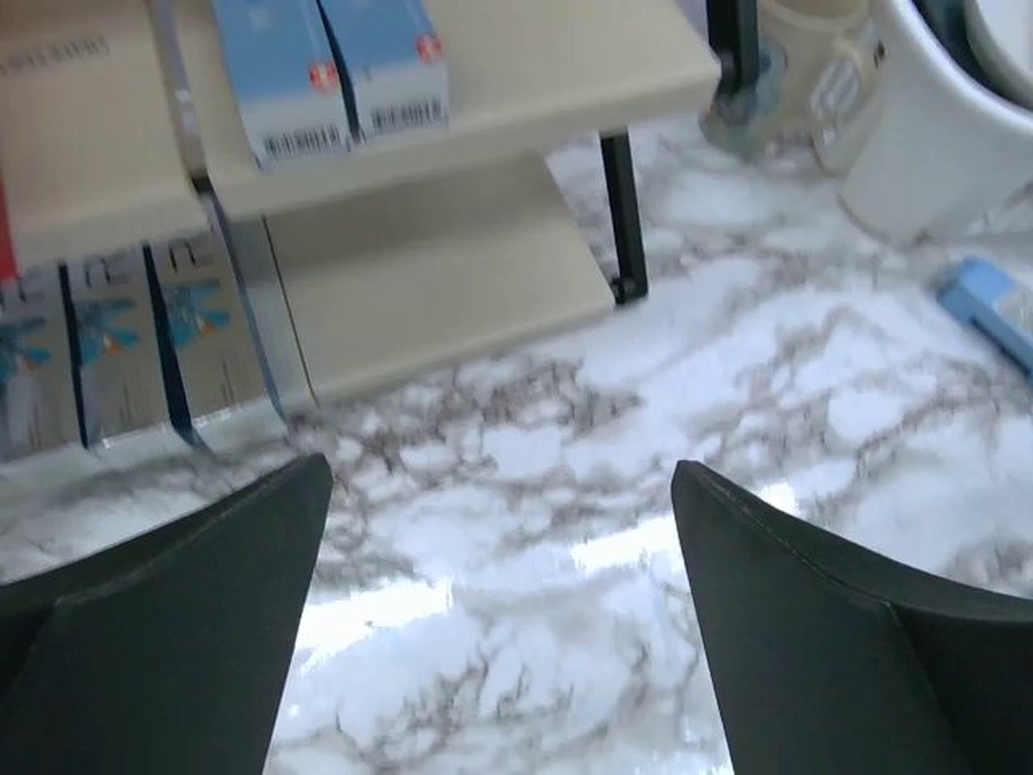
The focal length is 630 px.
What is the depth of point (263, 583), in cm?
11.5
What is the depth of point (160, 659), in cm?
8.4
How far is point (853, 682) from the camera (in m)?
0.067
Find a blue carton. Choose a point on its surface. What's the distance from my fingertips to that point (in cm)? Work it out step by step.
Where the fingertips would meet: pixel (493, 475), depth ≈ 14.9 cm
Blue carton: pixel (278, 55), depth ≈ 22.5 cm
Ahead = object depth - fingertip depth = 22.5 - 14.9 = 7.6 cm
Right of the fingertips ≈ -8.1 cm
Down from the fingertips ≈ -14.1 cm
Total distance = √(ahead² + right² + down²) = √(7.6² + (-8.1)² + (-14.1)²) = 17.9 cm
